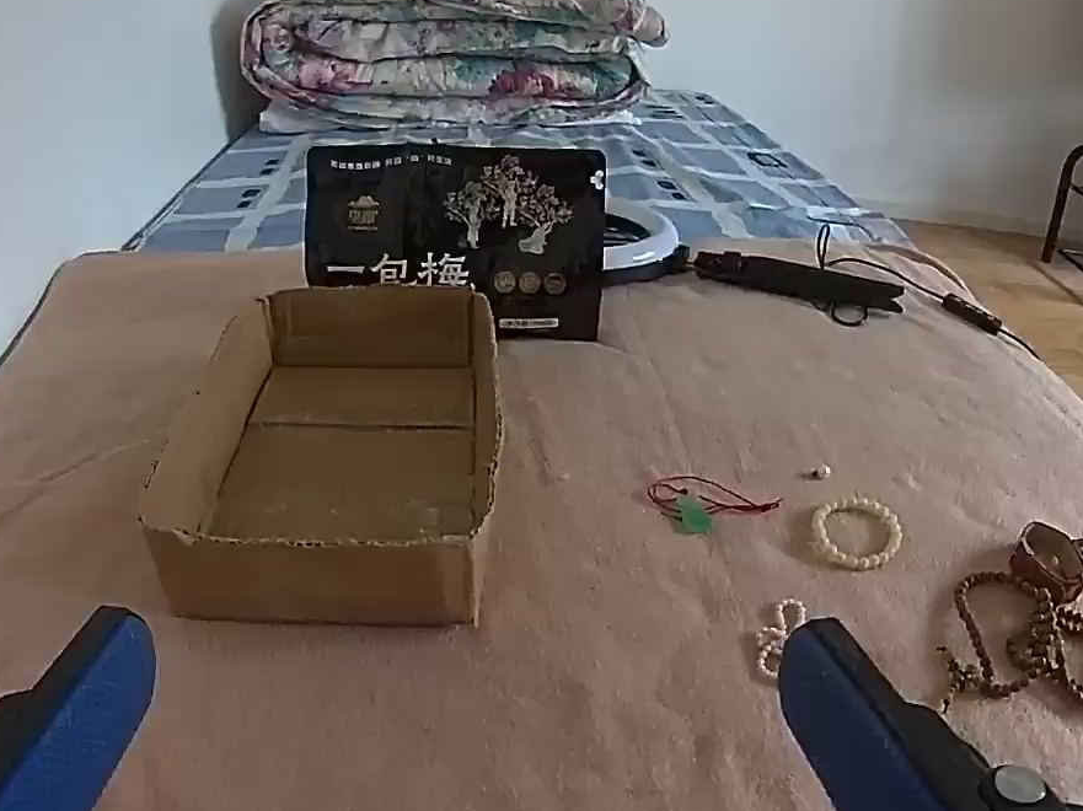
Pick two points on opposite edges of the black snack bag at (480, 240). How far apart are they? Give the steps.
Physical size ≈ 23.6 cm
Opposite edges: (303, 232), (605, 246)
Size in the image = √((605 − 303)² + (246 − 232)²) = 302 px
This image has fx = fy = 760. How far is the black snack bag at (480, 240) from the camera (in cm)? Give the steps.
Distance from the camera = focal length × physical size / size in the image = 760 × 23.6 / 302 = 59.4 cm
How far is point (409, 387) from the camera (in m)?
0.535
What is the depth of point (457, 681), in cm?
33.4
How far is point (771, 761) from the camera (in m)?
0.288
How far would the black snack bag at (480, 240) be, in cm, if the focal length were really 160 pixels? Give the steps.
Distance from the camera = focal length × physical size / size in the image = 160 × 23.6 / 302 = 12.5 cm
